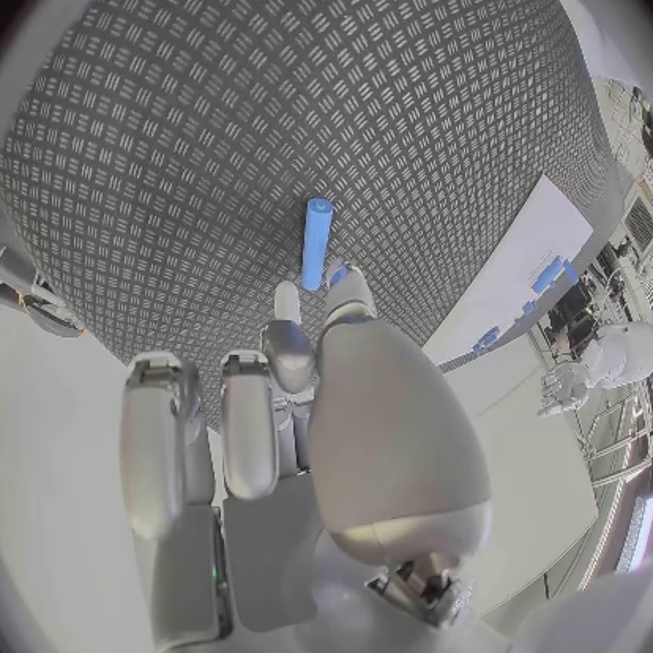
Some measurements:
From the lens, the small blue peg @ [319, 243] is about 12.1 centimetres away.
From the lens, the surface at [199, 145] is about 7.4 centimetres away.
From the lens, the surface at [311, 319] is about 19.9 centimetres away.
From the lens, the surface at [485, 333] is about 41.2 centimetres away.
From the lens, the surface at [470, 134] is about 9.8 centimetres away.
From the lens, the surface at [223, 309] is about 15.0 centimetres away.
